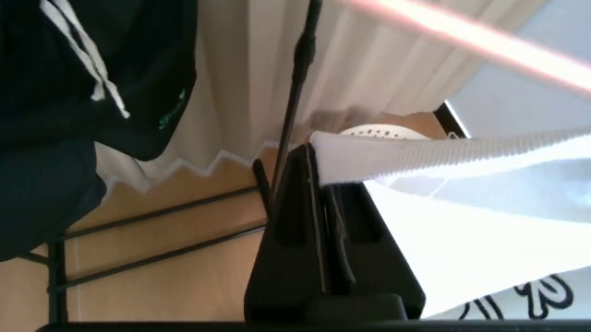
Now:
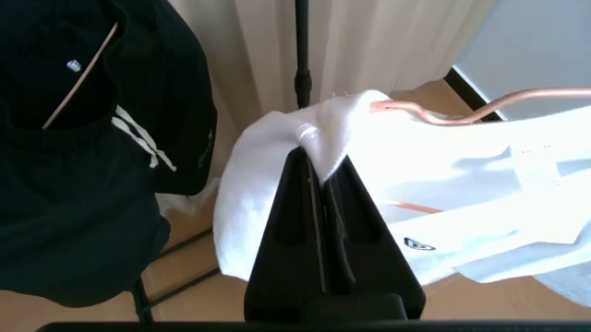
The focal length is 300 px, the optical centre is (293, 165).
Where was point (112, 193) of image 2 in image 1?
[25, 113]
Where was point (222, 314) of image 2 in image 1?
[150, 310]
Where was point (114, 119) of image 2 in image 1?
[45, 4]
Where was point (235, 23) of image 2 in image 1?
out of view
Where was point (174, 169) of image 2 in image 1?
[127, 115]
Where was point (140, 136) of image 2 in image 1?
[85, 50]
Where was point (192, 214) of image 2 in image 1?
[144, 192]
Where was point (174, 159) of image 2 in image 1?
[129, 103]
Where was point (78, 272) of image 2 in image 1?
out of view
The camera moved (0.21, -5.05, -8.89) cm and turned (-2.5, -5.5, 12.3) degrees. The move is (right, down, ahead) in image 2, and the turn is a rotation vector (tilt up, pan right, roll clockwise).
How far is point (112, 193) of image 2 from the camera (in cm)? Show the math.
Match in image 1: (25, 113)
Lens distortion: small
With the camera's turn undone = (25, 113) rotated by (2.5, 5.5, -12.3) degrees = (66, 155)
Shift in x = 66 - 112 = -46 px
Pixels from centre = 66 - 293 = -227 px
Depth = (focal length * move right - pixels from centre * move ahead) / shift = (300 * 0.21 - (-227) * (-8.89)) / (-46) = (63 - 2018.03) / (-46) = -1955.03 / (-46) = 42.5 cm
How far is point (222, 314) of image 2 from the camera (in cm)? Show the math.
Match in image 1: (150, 310)
Lens distortion: small
With the camera's turn undone = (150, 310) rotated by (2.5, 5.5, -12.3) degrees = (217, 312)
Shift in x = 217 - 222 = -5 px, too small to triangulate
Depth by eye ≈ 111.0 cm
